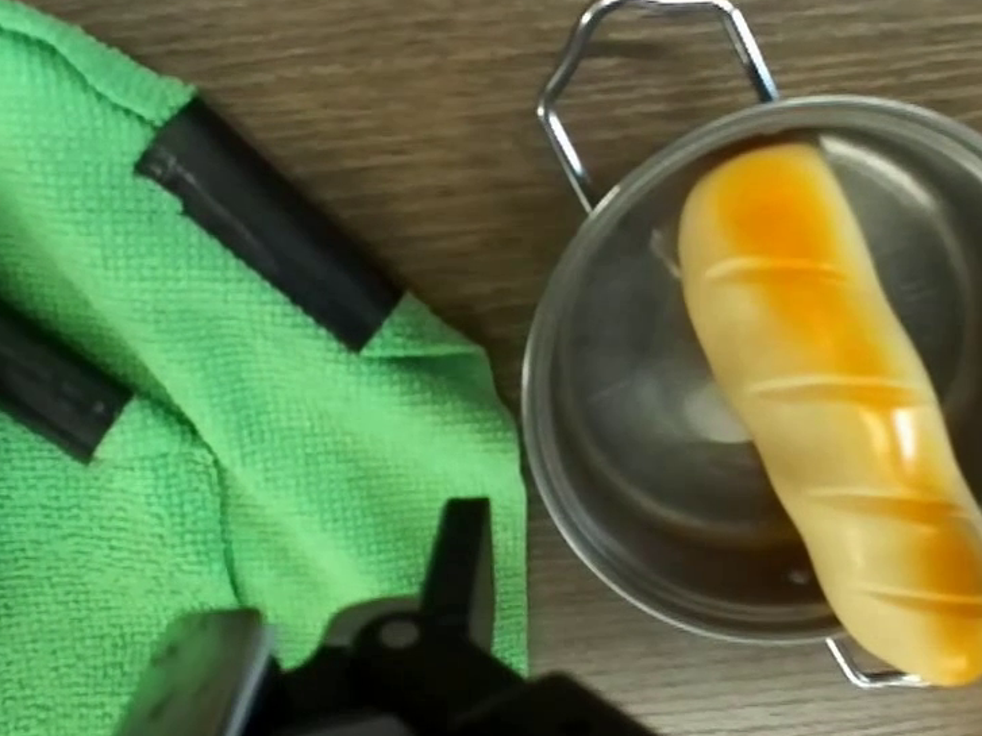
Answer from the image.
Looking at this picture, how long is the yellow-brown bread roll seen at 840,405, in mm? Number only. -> 98
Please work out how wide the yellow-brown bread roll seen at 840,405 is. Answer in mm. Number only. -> 31
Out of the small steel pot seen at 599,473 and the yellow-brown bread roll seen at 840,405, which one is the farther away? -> small steel pot
